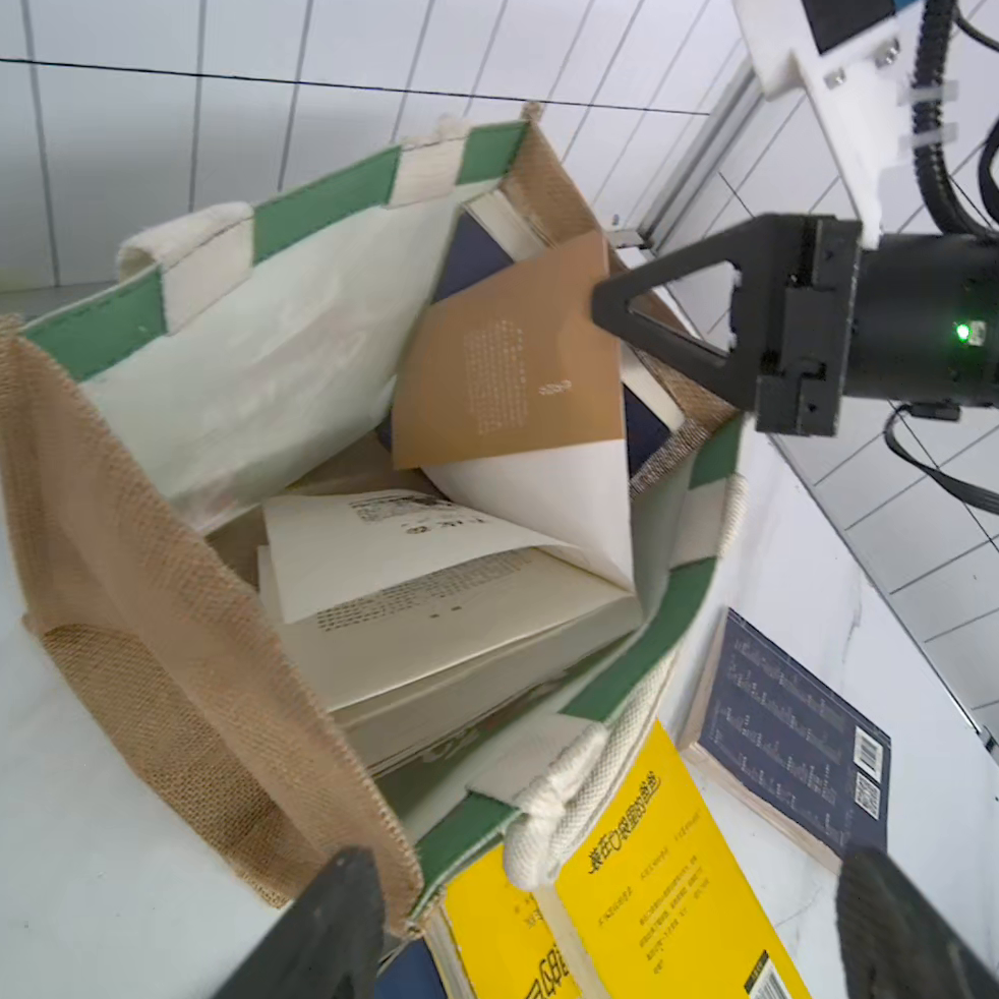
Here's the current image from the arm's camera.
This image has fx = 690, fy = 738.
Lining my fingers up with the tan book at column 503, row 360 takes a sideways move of 4.3 centimeters to the left.
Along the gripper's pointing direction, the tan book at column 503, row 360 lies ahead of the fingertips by 24.5 centimeters.
